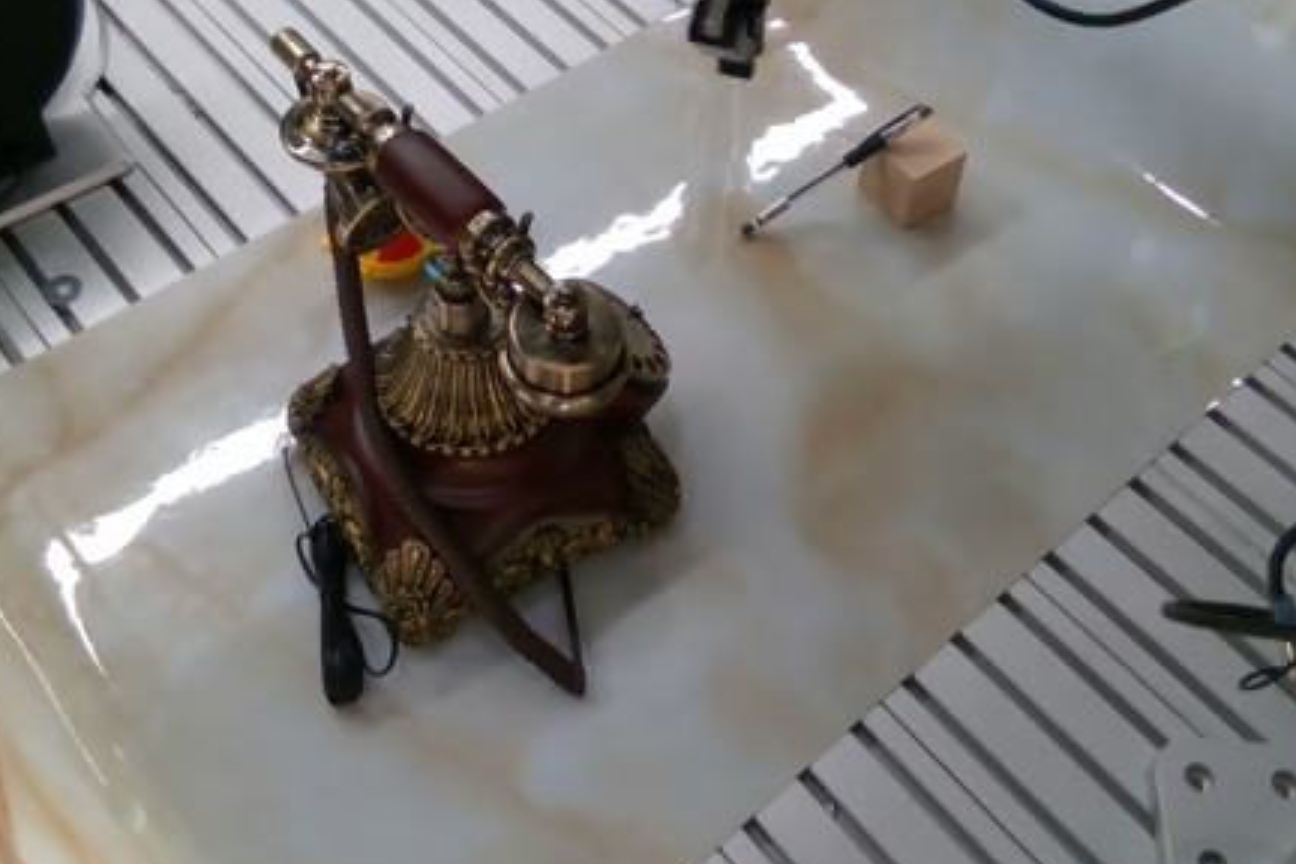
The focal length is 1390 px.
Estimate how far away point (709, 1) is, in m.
0.704
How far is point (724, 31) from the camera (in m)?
0.705
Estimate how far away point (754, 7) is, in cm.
74.4
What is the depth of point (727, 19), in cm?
70.4
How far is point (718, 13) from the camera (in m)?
0.703
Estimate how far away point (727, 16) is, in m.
0.704
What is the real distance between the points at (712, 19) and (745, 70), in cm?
10.0
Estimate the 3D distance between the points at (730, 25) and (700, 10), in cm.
1.8
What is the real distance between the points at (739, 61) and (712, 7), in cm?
8.4
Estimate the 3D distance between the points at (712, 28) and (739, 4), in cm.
5.0
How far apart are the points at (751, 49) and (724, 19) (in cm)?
8.4
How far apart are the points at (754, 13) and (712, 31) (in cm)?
5.2
